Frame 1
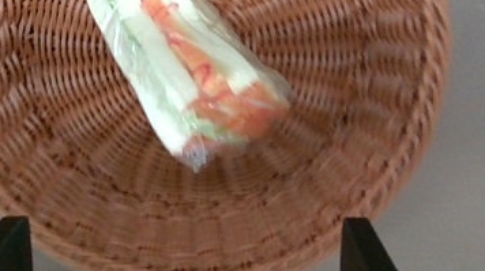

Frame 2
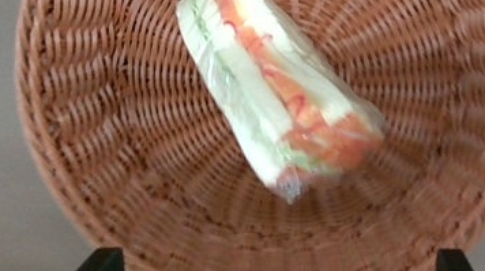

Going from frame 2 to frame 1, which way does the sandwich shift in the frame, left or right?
left
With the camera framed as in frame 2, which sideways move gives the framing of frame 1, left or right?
right
